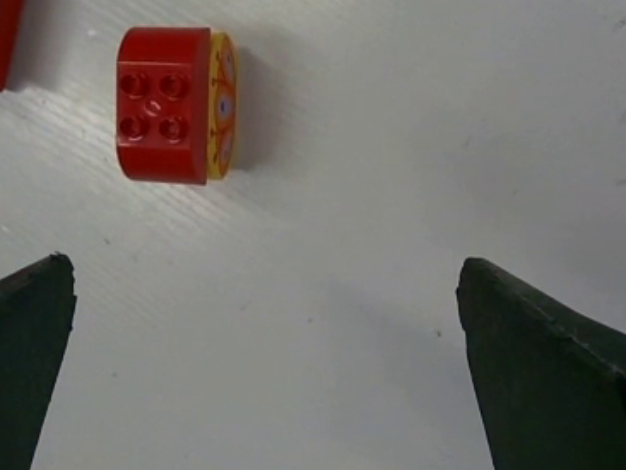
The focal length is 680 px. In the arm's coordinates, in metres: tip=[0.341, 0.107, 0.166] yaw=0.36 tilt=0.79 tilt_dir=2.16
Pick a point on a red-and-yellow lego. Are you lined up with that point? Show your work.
Red-and-yellow lego: at (177, 103)
Spot straight below the gripper: (356, 193)
Error right in the picture ≈ -0.060 m
Error up in the picture ≈ 0.039 m
Picture right, in the arm's axes = (cos(yaw), sin(yaw)) = (cos(0.36), sin(0.36)) = (0.936, 0.352)
Picture up, in the arm's axes = (-sin(yaw), cos(yaw)) = (-0.352, 0.936)
Move = error right × picture right + error up × picture up = -0.060 × (0.936, 0.352) + 0.039 × (-0.352, 0.936) = (-0.070, 0.015) m
Target = tip + move = (0.341, 0.107) + (-0.070, 0.015) = (0.271, 0.122) m
Distance to move = √((-0.070)² + 0.015²) = 0.072 m
Lined up (within 0.02 m)? 0.072 ≥ 0.02, so no
